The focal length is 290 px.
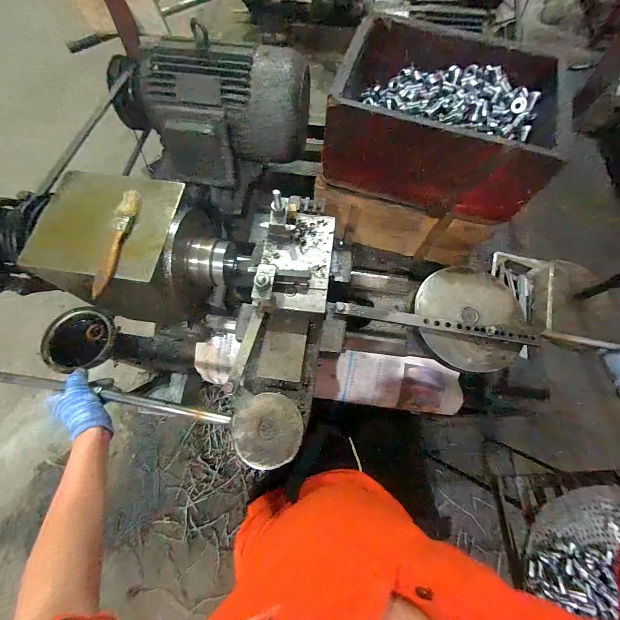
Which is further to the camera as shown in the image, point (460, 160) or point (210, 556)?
point (210, 556)

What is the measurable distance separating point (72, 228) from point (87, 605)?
45.1 centimetres

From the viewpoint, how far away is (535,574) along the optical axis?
52.9cm

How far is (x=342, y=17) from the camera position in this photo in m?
0.84

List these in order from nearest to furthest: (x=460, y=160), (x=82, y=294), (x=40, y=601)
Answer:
(x=40, y=601) < (x=82, y=294) < (x=460, y=160)

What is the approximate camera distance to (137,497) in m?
1.13

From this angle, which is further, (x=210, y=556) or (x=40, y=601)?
(x=210, y=556)

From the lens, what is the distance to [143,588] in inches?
41.06

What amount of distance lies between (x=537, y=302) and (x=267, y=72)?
2.323 feet

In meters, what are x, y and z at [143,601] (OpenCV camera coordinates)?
(-0.590, 1.030, 1.037)

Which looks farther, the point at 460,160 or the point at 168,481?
the point at 168,481

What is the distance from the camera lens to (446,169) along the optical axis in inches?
20.15

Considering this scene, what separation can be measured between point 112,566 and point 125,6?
1648 millimetres

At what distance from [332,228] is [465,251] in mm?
321

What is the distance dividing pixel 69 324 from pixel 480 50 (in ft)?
3.04

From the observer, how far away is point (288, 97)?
528mm

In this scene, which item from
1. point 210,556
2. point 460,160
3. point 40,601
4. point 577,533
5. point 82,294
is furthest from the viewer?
point 210,556

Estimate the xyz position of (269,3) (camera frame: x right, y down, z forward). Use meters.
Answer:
(-0.133, -1.003, 0.957)

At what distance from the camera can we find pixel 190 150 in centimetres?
57.4

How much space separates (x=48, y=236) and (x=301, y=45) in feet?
3.62

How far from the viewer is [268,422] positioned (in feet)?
1.38

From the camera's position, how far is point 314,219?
0.51 metres

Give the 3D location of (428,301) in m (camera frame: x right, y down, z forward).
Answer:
(0.205, -0.015, 0.507)
